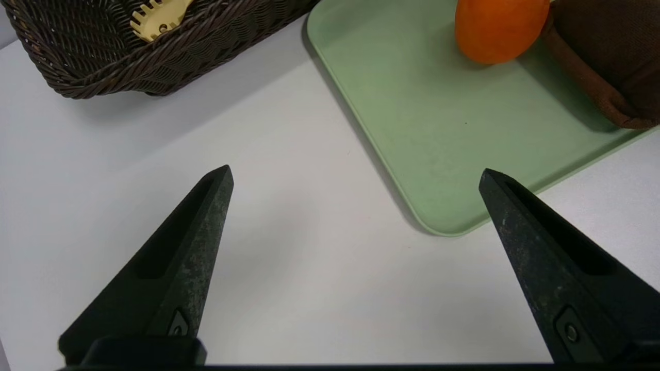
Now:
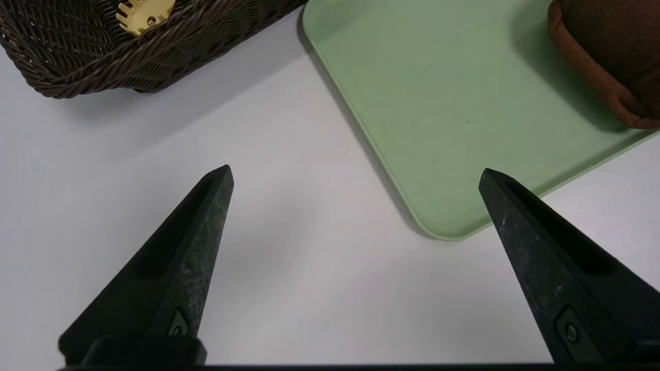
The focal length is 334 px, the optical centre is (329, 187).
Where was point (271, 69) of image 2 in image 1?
[277, 73]
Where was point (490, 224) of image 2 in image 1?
[489, 221]
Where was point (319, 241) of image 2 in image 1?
[323, 238]
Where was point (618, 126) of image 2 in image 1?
[609, 126]
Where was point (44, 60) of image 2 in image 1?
[64, 63]
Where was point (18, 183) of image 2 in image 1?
[31, 183]
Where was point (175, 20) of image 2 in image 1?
[187, 26]
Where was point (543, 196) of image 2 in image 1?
[539, 192]
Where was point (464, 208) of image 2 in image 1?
[464, 205]
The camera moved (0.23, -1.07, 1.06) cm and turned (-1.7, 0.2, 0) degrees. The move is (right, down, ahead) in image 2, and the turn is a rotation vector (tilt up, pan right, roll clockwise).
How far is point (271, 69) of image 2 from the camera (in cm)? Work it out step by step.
In image 1: (277, 73)
Lens distortion: small
Corrected for the turn = (277, 73) rotated by (1.7, -0.2, 0) degrees = (275, 62)
Shift in y = 62 − 69 = -7 px, too small to triangulate
Depth by eye ≈ 33.3 cm
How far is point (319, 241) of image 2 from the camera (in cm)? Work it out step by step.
In image 1: (323, 238)
Lens distortion: small
Corrected for the turn = (323, 238) rotated by (1.7, -0.2, 0) degrees = (322, 228)
Shift in y = 228 − 241 = -13 px
Pixels from centre = 228 − 187 = 41 px
Depth = (focal length × move down − pixels from centre × move ahead) / shift = (334 × (-1.07) − 41 × 1.06) / (-13) = (-357.38 − 43.46) / (-13) = -400.84 / (-13) = 30.8 cm
